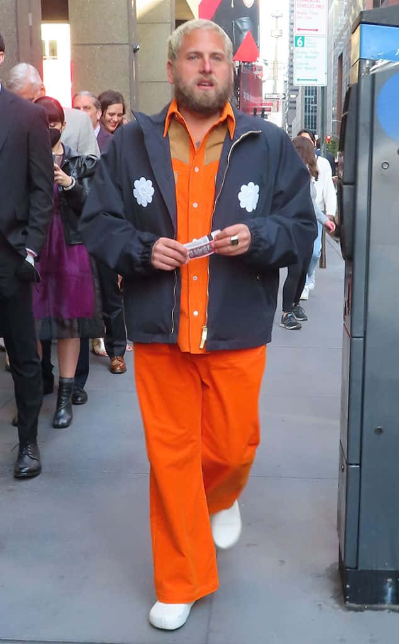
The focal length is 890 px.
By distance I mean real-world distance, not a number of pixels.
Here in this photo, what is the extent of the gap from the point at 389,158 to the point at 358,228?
0.25m

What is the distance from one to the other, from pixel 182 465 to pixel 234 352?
43 centimetres

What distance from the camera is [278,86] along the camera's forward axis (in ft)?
220

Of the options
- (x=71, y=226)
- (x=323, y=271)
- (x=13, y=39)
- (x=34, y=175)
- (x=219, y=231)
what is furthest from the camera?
(x=323, y=271)

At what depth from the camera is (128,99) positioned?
1220 cm

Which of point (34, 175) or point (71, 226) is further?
point (71, 226)

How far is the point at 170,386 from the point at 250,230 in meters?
0.62

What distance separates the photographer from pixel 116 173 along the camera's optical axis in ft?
10.3

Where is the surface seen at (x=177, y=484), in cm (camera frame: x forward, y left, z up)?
(311, 8, -57)

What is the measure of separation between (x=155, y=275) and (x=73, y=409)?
9.80 feet

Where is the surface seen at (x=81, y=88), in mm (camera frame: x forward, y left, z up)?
(12172, 1620, 3201)

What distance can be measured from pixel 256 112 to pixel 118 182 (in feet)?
61.6

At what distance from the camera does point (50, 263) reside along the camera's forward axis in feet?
18.2

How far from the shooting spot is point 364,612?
10.5 ft

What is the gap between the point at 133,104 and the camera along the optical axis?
12414mm

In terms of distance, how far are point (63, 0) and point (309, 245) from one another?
11046 millimetres

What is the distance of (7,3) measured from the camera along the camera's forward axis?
24.5 ft

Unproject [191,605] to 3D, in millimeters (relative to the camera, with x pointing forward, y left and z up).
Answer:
(3178, 30, -1016)

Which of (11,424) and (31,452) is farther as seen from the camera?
(11,424)

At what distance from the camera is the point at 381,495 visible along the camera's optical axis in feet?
10.3

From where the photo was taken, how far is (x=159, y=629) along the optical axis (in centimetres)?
312

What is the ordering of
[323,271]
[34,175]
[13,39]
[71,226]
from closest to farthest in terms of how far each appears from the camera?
[34,175] < [71,226] < [13,39] < [323,271]

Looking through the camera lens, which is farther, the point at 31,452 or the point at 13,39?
the point at 13,39
